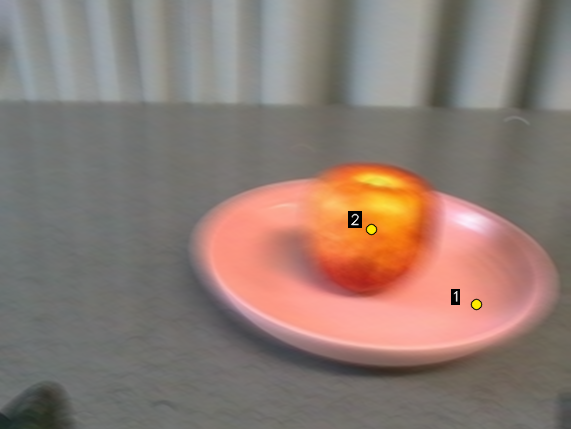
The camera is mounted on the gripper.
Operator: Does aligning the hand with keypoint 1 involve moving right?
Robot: Yep
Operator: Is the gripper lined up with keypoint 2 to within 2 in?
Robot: Nope
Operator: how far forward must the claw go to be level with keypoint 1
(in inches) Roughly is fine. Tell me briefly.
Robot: 8 in in the pointing direction.
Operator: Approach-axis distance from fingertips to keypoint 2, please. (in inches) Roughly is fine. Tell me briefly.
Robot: Looks like 8 in.
